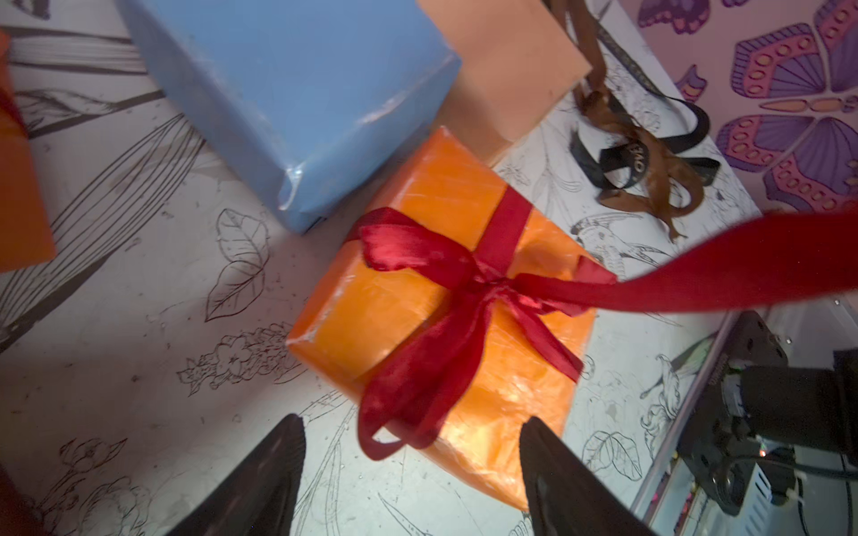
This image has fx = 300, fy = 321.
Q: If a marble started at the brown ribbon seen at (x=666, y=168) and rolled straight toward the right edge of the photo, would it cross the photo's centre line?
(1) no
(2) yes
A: 1
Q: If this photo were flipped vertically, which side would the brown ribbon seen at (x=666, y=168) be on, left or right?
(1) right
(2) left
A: 1
